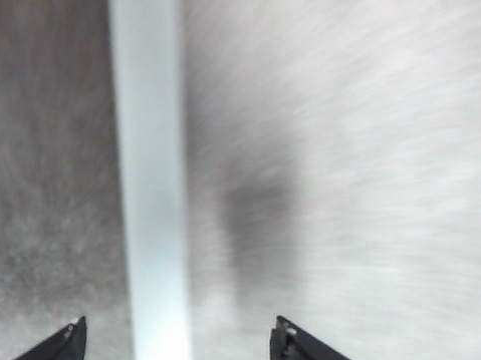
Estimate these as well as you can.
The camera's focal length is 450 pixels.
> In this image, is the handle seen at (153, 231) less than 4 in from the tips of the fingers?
Yes.
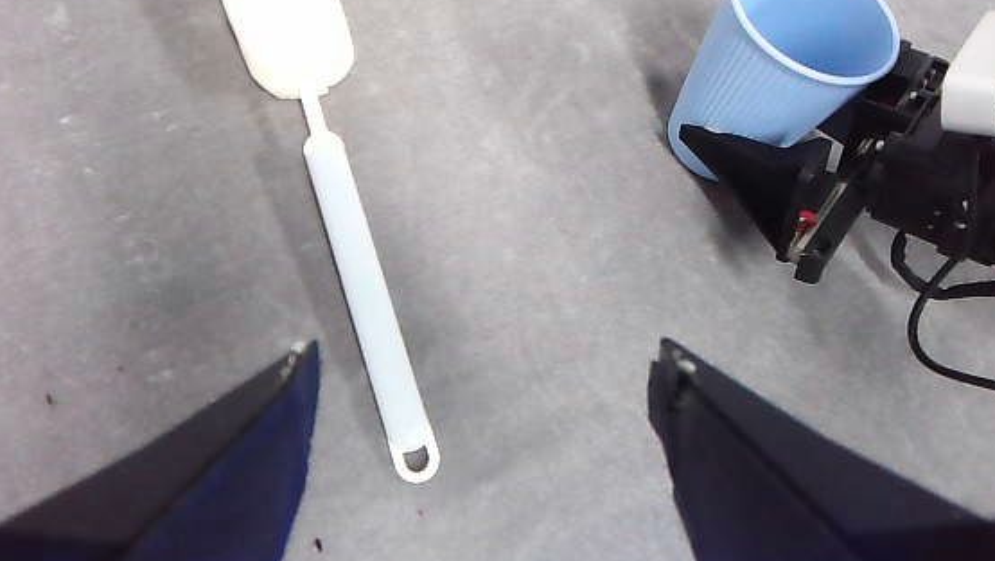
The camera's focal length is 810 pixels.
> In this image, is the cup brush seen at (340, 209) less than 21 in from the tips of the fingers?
Yes.
